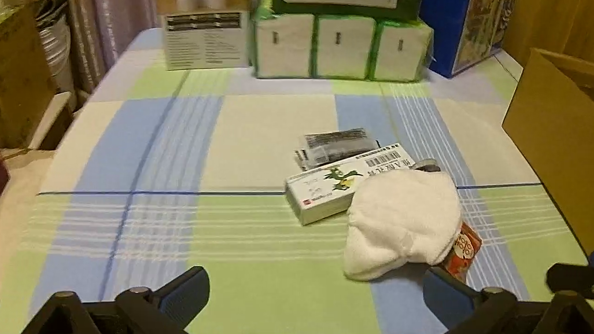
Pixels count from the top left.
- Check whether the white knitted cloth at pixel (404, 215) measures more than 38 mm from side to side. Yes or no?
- yes
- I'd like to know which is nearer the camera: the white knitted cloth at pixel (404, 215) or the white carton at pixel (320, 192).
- the white knitted cloth
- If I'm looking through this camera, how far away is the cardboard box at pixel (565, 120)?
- roughly 313 mm
